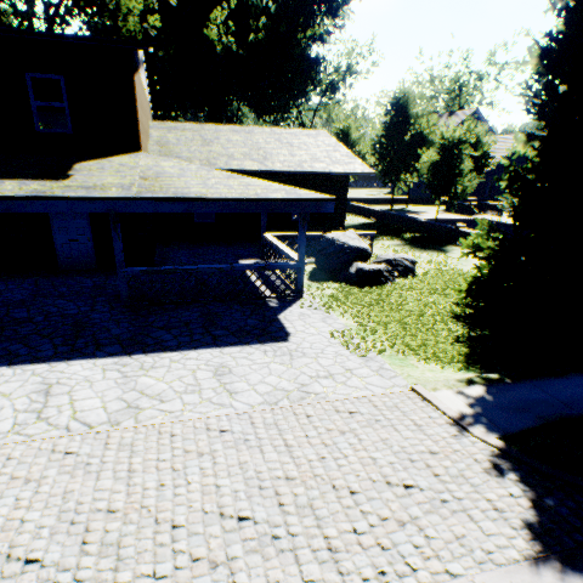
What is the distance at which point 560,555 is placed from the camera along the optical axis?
13.0ft

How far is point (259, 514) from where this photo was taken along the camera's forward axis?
423 centimetres

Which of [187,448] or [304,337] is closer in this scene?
[187,448]

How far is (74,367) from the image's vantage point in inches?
290

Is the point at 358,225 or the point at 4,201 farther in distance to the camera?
the point at 358,225

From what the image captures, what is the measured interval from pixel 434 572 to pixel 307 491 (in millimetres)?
1560

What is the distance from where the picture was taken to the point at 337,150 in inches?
882

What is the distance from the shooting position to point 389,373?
302 inches

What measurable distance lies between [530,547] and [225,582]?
10.7ft

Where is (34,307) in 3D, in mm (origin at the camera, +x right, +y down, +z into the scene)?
(-6923, 465, 10296)

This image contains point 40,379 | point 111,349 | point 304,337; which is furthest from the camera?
point 304,337

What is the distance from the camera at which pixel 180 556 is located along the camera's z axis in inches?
145

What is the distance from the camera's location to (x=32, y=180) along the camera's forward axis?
378 inches

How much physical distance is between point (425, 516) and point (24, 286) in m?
12.9

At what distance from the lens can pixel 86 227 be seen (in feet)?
45.2

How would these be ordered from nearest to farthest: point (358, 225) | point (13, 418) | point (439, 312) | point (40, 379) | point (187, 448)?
point (187, 448) → point (13, 418) → point (40, 379) → point (439, 312) → point (358, 225)

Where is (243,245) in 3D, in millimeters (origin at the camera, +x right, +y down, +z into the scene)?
(-2362, -2164, 19251)

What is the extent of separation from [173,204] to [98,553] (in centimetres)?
763

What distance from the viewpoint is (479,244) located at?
38.2ft

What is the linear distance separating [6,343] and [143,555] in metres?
6.73

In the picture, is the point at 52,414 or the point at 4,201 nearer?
the point at 52,414

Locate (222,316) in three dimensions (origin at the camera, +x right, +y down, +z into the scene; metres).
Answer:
(-1.82, 0.69, 10.24)

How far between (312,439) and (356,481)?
0.98 meters
